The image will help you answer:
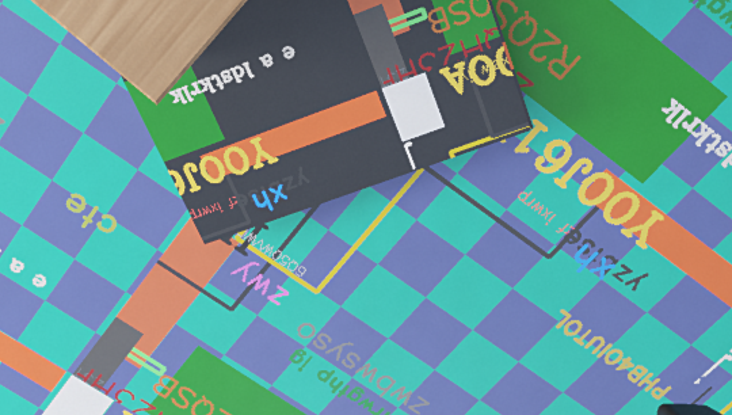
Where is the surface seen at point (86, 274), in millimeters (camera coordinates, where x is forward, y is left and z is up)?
(374, 107, -26)

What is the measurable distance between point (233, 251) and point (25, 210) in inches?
3.11

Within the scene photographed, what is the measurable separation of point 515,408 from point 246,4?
0.628 feet

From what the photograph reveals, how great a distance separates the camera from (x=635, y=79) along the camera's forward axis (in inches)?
13.44

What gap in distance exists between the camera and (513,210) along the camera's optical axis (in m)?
0.361

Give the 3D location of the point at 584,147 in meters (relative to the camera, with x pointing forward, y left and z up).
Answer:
(0.351, -0.076, 0.021)

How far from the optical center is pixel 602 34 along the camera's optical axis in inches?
13.20

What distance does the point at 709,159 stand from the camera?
353mm

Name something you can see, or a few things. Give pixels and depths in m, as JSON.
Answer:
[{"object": "book", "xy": [339, 73], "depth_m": 0.327}]

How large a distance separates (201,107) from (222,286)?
0.253ft

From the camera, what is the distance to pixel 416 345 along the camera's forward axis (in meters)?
0.385

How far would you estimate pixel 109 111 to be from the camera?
0.348m

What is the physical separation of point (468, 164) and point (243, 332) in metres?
0.109

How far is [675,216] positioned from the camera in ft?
1.186

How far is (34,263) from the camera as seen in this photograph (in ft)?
1.222
